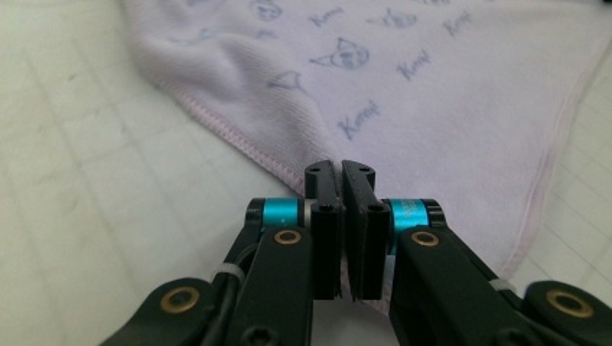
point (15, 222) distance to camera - 9.9 cm.
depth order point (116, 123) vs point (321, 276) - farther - Point (116, 123).
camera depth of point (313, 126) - 11.5 cm.
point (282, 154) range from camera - 11.1 cm.
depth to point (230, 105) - 12.3 cm.
